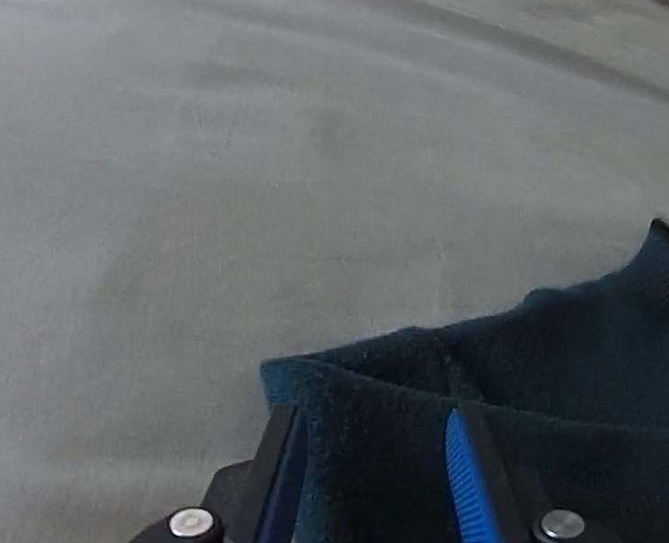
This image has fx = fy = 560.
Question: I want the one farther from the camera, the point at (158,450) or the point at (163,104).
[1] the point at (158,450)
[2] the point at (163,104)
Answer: [2] the point at (163,104)

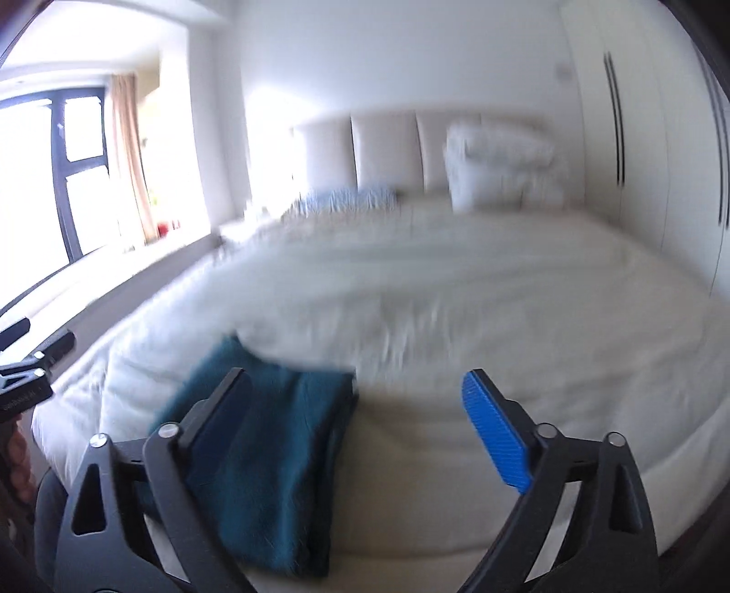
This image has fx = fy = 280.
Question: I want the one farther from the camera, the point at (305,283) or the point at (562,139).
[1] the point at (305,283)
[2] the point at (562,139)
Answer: [2] the point at (562,139)

